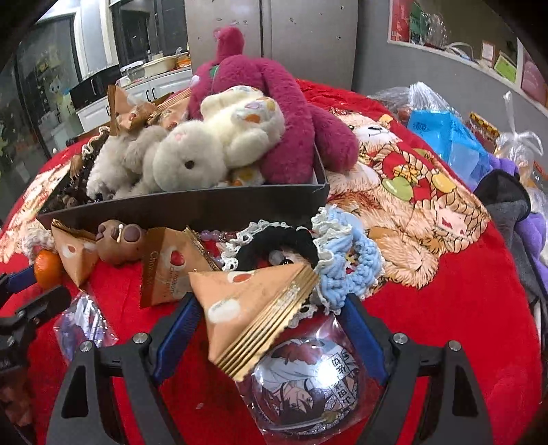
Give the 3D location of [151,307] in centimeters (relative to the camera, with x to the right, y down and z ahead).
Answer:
(-7.6, 4.6, 11.5)

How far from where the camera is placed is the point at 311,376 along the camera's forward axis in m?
0.086

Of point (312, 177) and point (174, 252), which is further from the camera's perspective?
point (312, 177)

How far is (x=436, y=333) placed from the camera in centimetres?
9.4

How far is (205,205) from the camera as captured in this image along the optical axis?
130 millimetres

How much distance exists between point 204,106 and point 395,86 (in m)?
0.962

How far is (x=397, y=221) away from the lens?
154 mm

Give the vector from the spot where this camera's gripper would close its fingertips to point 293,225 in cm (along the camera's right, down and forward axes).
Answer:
(1.5, -4.4, 1.7)

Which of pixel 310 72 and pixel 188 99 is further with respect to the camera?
pixel 310 72

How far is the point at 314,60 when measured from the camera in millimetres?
813

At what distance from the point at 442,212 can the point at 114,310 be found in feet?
0.962

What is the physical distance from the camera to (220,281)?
88 mm

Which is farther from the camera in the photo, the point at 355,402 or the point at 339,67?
the point at 339,67

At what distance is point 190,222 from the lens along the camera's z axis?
14.3 cm

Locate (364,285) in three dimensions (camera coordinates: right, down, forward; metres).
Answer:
(0.052, 0.027, 0.105)

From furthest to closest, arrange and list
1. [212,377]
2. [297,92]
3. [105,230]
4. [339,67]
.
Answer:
[339,67], [297,92], [105,230], [212,377]

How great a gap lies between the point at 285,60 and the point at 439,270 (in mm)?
1181

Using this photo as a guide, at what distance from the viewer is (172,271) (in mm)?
105

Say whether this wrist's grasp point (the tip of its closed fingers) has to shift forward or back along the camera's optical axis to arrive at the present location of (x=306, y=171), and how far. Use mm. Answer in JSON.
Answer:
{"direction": "forward", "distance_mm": 24}

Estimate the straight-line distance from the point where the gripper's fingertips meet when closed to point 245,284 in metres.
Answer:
0.048

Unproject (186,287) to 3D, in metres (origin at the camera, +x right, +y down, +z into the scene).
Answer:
(-0.048, 0.030, 0.113)

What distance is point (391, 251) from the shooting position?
0.135m

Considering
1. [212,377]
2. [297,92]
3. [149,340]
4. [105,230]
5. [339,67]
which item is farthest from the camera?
[339,67]

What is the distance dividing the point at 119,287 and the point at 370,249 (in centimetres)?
17.1

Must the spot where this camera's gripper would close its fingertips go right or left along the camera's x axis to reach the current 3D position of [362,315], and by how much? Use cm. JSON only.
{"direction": "right", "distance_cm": 4.2}

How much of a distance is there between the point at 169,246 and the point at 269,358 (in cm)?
7.7

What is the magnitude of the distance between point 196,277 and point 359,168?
0.188m
